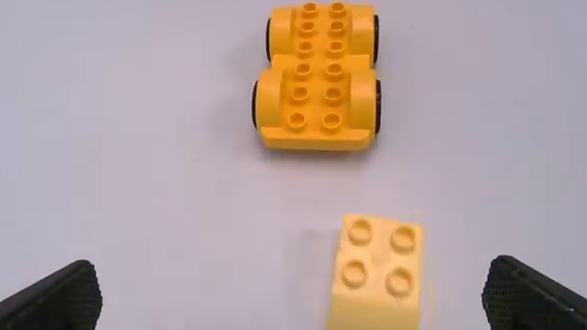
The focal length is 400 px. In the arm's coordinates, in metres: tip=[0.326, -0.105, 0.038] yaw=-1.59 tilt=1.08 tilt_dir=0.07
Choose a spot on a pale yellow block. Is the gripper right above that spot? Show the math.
Pale yellow block: pixel (376, 296)
Going straight down, the gripper lands at: (322, 328)
Gap right in the picture ≈ 0.020 m
Gap up in the picture ≈ 0.007 m
Picture right, in the arm's axes = (cos(yaw), sin(yaw)) = (cos(-1.59), sin(-1.59)) = (-0.019, -1.000)
Picture up, in the arm's axes = (-sin(yaw), cos(yaw)) = (1.000, -0.019)
Move = gap right × picture right + gap up × picture up = 0.020 × (-0.019, -1.000) + 0.007 × (1.000, -0.019) = (0.007, -0.020) m
Target = tip + move = (0.326, -0.105) + (0.007, -0.020) = (0.333, -0.125) m
Distance to move = √(0.007² + (-0.020)²) = 0.021 m
Lined up (within 0.02 m)? 0.021 ≥ 0.02, so no
